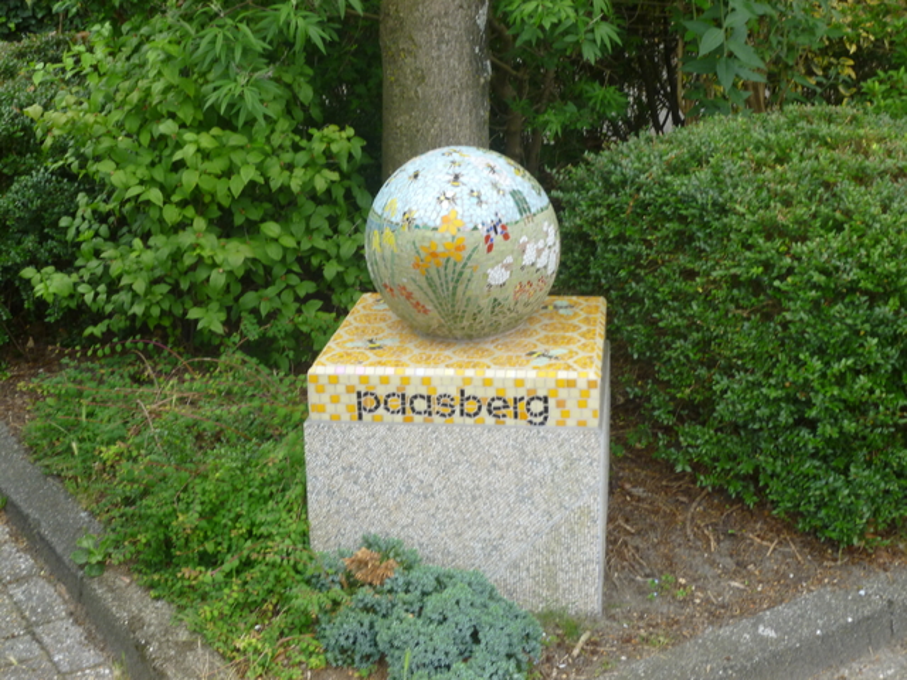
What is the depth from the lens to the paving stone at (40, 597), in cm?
322.4
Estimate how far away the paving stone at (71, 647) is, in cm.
304.7
